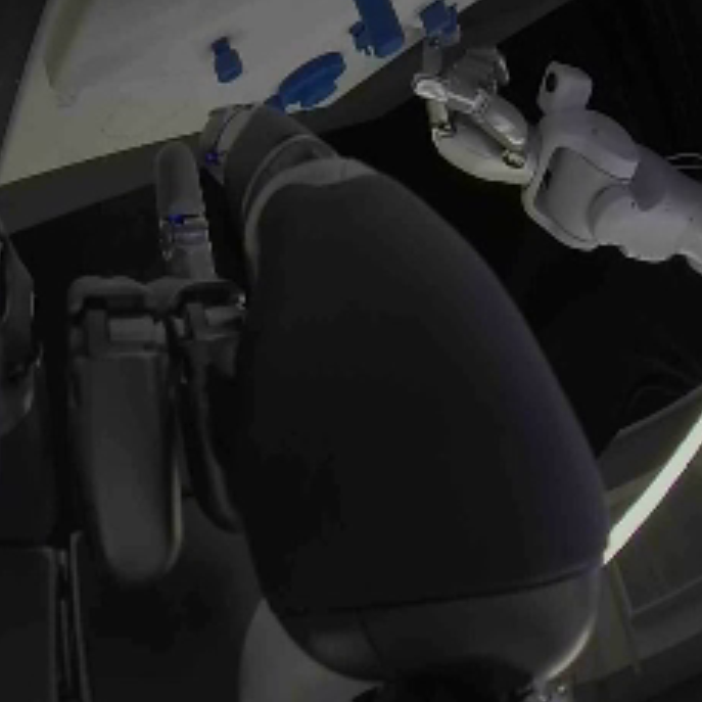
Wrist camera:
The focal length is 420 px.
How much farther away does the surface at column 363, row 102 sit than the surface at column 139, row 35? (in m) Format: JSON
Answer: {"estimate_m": 0.433}
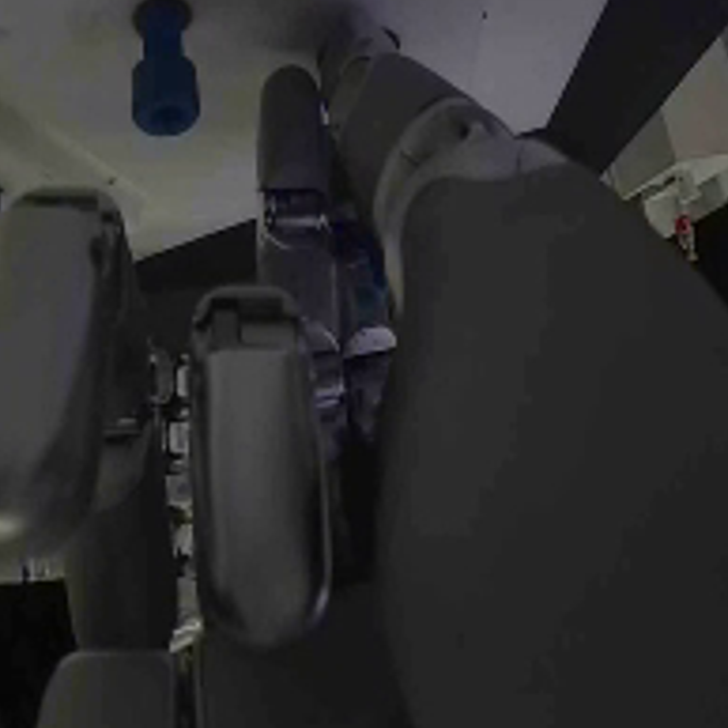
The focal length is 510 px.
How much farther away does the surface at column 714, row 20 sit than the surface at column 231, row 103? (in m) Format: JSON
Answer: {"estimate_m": 0.023}
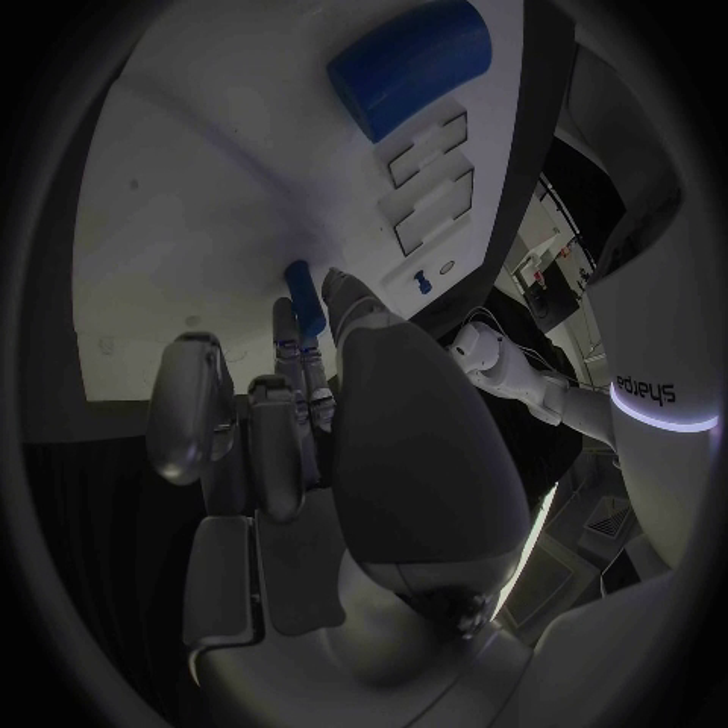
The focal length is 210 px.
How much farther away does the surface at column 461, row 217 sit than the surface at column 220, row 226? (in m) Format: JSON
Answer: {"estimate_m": 0.098}
